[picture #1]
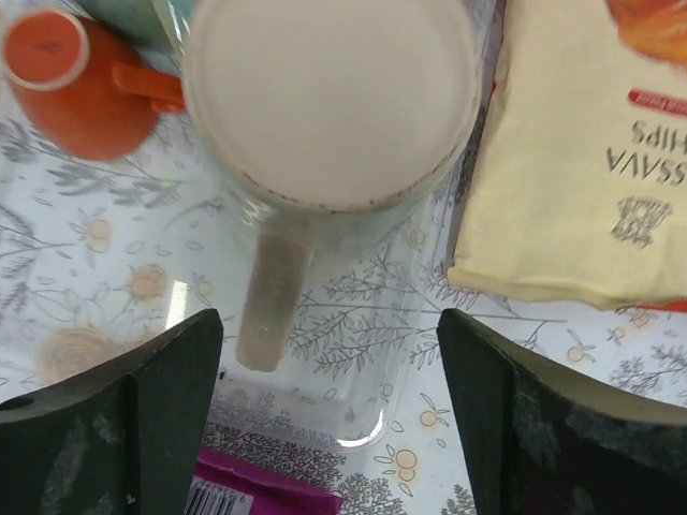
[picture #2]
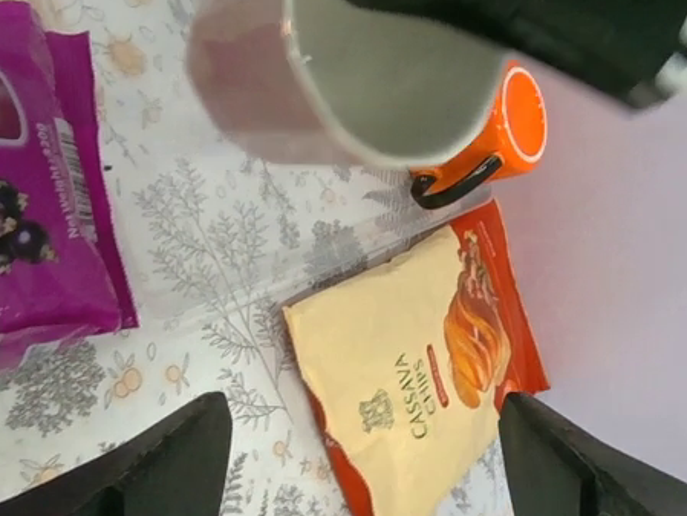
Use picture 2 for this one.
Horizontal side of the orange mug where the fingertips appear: left
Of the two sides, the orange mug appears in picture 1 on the left.
